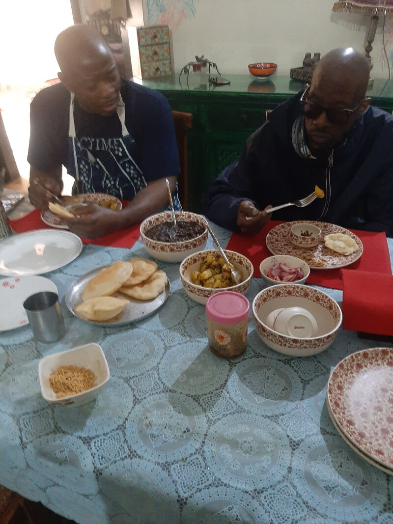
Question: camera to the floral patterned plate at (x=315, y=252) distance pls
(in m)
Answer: ~1.22 m

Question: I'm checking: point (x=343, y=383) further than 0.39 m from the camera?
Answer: yes

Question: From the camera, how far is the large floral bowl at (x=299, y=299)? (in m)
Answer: ~1.03 m

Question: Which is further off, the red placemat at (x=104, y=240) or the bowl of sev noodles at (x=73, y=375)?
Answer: the red placemat

